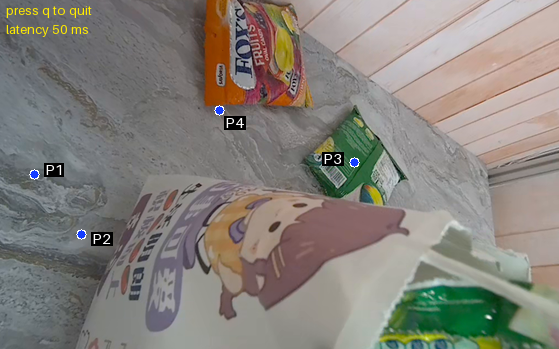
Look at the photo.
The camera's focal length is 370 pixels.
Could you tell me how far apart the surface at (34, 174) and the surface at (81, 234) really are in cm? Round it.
5
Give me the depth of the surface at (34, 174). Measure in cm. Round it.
31
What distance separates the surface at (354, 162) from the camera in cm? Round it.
49
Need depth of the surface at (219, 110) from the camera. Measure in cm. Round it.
42
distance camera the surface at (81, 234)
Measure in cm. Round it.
31
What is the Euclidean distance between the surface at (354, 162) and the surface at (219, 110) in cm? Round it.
19
